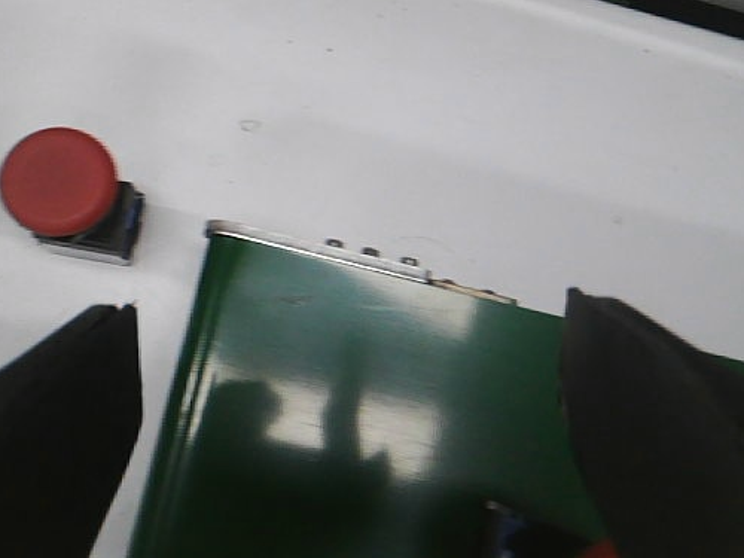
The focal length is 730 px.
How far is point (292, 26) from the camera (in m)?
0.357
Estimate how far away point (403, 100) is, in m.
0.353
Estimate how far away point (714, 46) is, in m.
0.386
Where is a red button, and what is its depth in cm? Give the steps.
Pixel: (58, 174)
Endpoints: (59, 128), (59, 235)
Apparent size = 235 - 128 = 107 px
Real size ~ 3.7 cm
Depth = focal length * real size / apparent size = 730 * 3.7 / 107 = 25.2 cm
